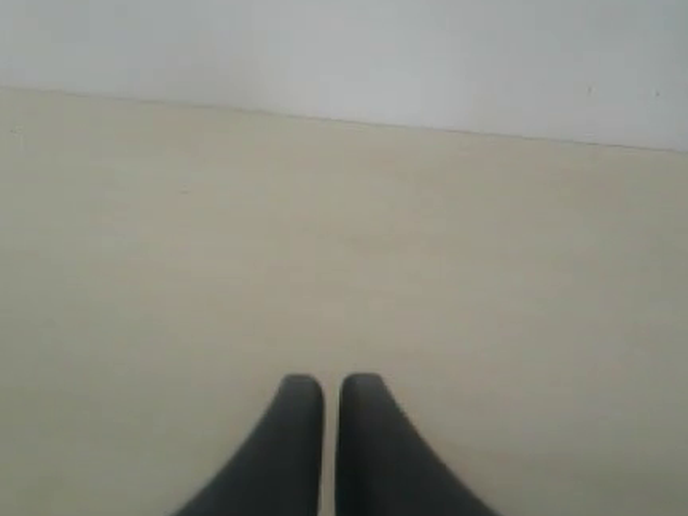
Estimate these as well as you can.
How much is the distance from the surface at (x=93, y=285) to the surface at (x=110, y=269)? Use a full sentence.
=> The distance separating the surface at (x=93, y=285) and the surface at (x=110, y=269) is roughly 1.9 centimeters.
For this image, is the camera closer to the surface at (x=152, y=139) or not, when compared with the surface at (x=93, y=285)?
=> no
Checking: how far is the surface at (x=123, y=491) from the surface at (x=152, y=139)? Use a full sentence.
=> distance from the surface at (x=123, y=491) to the surface at (x=152, y=139) is roughly 38.7 centimeters
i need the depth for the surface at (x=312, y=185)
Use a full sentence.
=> The surface at (x=312, y=185) lies at roughly 58.1 centimeters from the camera.
